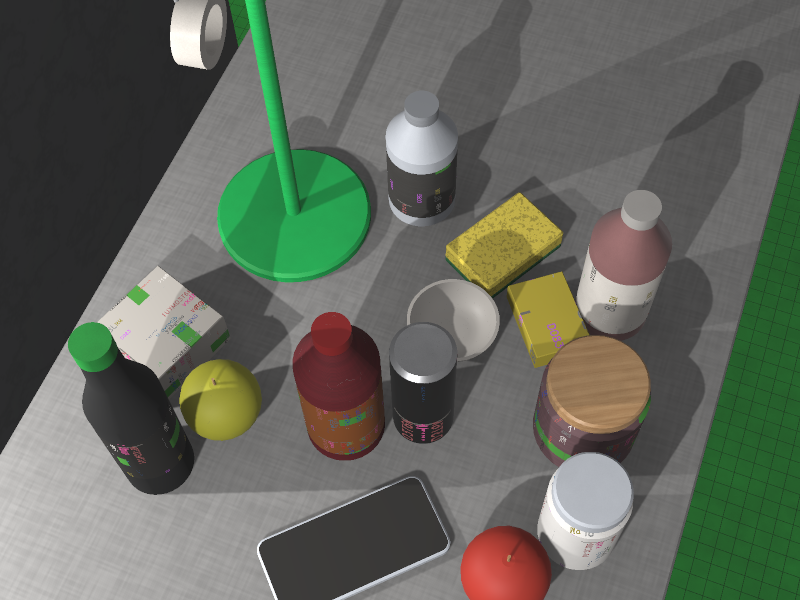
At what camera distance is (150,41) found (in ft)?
4.81

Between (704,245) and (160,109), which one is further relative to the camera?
(160,109)

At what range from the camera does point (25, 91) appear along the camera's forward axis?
1.23 meters

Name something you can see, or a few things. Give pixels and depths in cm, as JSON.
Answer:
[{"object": "bottle", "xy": [421, 161], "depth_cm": 99.0}, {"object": "jar", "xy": [585, 510], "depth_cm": 82.7}]

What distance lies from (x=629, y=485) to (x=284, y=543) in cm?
28.7

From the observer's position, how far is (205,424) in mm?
933

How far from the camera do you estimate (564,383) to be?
2.903ft

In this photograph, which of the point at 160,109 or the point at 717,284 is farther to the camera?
the point at 160,109

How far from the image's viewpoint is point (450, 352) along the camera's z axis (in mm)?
866

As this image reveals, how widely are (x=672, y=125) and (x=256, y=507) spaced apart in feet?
1.84

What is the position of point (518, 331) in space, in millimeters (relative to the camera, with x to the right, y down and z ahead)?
(108, 29, 1023)

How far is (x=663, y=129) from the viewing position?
1130 mm

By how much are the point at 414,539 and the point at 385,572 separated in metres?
0.04

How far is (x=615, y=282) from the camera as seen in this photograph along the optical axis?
0.93 metres

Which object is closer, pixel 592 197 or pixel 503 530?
pixel 503 530

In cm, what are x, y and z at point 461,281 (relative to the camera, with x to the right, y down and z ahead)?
(5.6, -1.7, 102.1)

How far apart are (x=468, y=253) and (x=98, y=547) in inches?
16.25

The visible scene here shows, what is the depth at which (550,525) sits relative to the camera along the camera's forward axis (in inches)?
34.06
